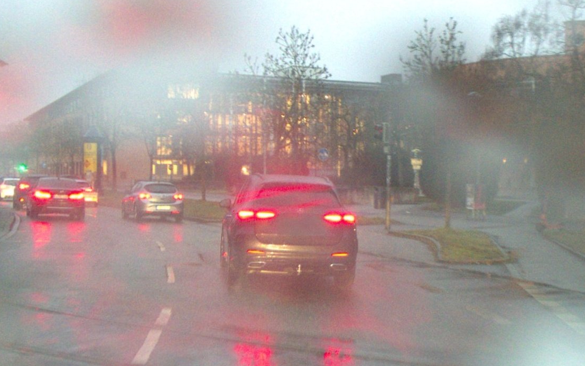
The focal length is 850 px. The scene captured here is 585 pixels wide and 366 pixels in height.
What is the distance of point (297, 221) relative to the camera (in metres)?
11.5

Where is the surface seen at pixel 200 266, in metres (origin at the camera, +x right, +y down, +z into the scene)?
(-1.19, 1.04, 11.35)

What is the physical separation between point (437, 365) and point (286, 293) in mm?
4723

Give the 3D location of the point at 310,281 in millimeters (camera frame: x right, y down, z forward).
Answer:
(243, 1252, 11490)

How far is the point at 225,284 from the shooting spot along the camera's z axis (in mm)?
11282

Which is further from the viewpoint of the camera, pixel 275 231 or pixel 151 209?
pixel 151 209

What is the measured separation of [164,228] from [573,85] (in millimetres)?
17228

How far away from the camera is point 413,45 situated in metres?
25.3

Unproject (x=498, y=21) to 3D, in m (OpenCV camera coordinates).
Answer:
(9.21, -6.88, 37.57)

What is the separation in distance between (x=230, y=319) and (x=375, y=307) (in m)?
2.71

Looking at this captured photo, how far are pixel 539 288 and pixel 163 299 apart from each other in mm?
5752

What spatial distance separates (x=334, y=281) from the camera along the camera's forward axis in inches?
455

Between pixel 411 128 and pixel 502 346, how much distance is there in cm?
4042

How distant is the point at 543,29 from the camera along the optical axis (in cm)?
3778

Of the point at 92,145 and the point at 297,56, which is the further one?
the point at 92,145

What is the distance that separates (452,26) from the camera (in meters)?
25.3

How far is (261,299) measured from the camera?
11332mm

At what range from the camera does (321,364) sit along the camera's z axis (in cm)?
1142

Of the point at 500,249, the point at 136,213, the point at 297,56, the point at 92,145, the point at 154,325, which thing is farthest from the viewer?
the point at 92,145

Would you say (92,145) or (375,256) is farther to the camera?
(92,145)

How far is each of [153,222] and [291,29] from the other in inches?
434

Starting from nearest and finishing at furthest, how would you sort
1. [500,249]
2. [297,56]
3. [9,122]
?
[500,249]
[9,122]
[297,56]

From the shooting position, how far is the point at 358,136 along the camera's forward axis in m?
11.5
